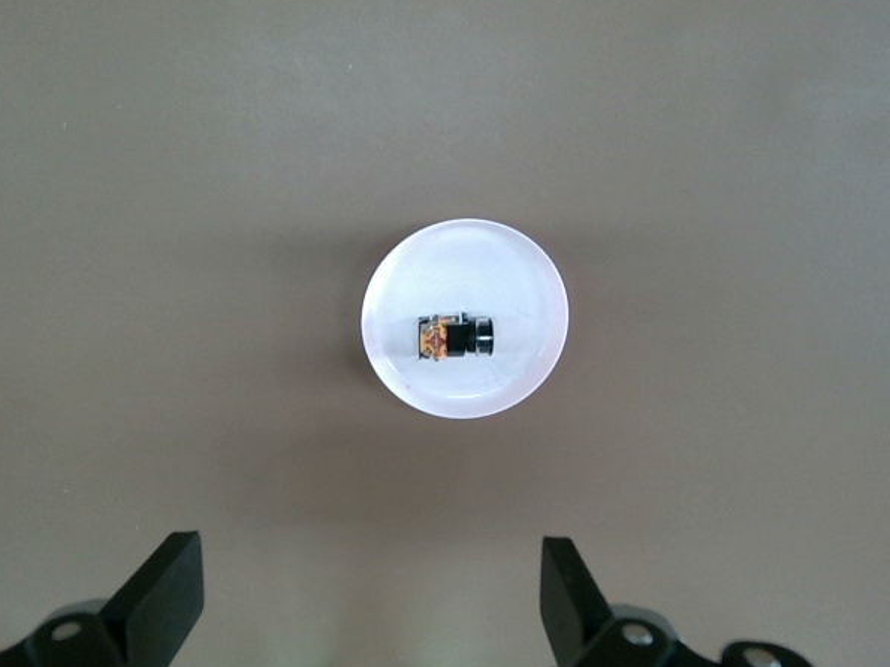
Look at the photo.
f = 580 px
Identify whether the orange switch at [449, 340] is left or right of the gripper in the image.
right
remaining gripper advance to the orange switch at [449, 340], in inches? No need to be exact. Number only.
14
